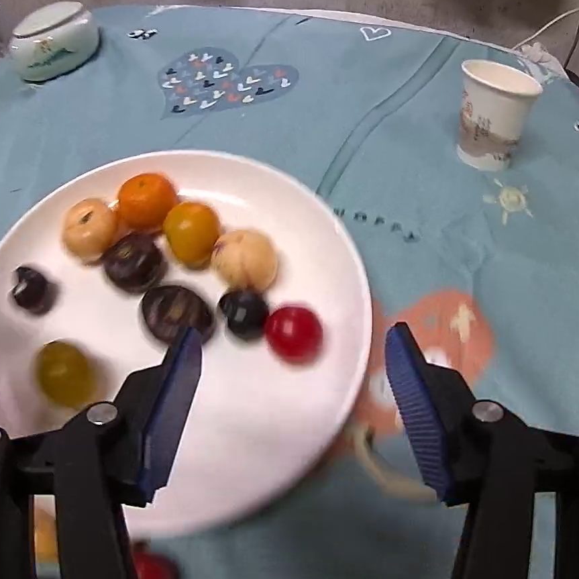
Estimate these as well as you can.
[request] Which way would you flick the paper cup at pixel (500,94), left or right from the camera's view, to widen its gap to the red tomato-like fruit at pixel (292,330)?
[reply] right
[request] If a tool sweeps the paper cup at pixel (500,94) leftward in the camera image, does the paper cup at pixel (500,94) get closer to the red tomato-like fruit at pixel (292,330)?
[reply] yes
